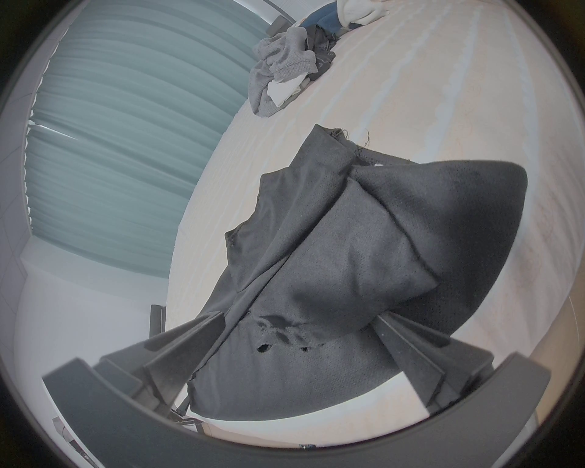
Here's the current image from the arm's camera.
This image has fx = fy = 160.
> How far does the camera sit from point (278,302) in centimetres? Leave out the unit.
12.9
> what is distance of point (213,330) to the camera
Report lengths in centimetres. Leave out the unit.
7.5
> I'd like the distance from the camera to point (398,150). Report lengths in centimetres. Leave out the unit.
10.3
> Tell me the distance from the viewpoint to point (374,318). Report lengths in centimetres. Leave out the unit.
8.1
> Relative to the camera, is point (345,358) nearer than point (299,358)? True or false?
True.
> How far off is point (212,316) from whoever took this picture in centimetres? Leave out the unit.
7.8
